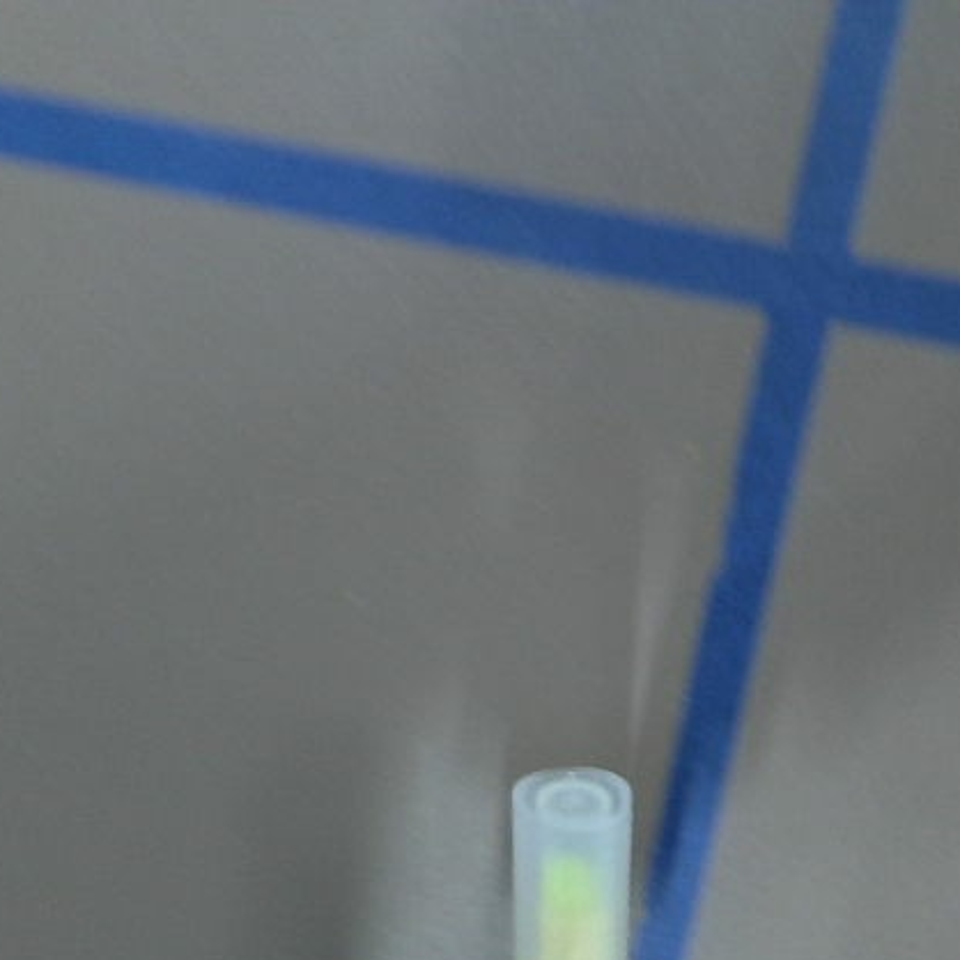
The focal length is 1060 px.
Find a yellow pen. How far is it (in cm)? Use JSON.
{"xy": [568, 814], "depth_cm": 16.7}
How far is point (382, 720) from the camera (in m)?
0.200
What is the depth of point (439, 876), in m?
0.206
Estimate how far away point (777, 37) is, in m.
0.174
